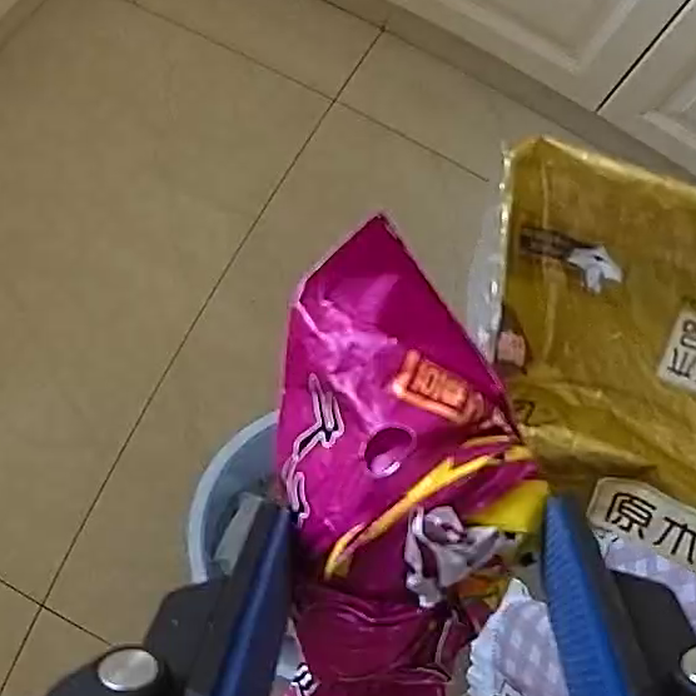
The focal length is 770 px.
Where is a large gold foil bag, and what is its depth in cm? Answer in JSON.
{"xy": [689, 368], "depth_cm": 18.6}
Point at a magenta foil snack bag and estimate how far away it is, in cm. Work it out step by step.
Pixel: (409, 476)
Opposite edges: (280, 477), (537, 470)
Size in the image = sqrt((537 - 280)^2 + (477 - 470)^2) = 257 px
Physical size ≈ 4.0 cm
Distance = focal length * physical size / size in the image = 770 * 4.0 / 257 = 12.0 cm
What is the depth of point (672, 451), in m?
0.19
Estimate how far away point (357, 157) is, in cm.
106.5
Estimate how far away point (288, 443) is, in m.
0.12
